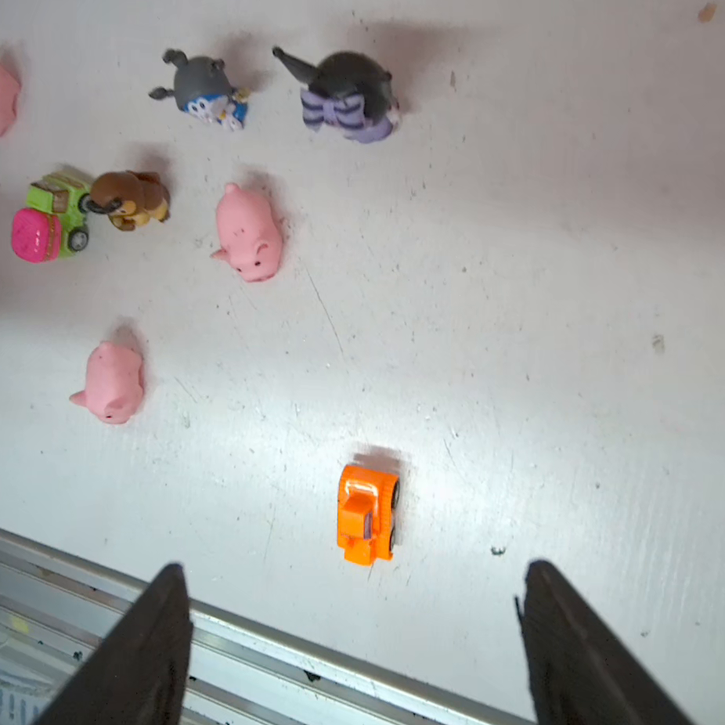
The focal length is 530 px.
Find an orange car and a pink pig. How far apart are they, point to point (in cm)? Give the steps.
Orange car: at (369, 491), depth ≈ 27.2 cm
Pink pig: at (244, 213), depth ≈ 28.1 cm
Difference in the image plane ≈ 15.1 cm
Depth difference = 28.1 - 27.2 = 0.9 cm
Distance = sqrt(difference in the image plane^2 + depth difference^2) = sqrt(15.1^2 + 0.9^2) = 15.1 cm
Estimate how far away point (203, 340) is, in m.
0.32
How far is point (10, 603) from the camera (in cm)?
37.6
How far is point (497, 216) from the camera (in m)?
0.27
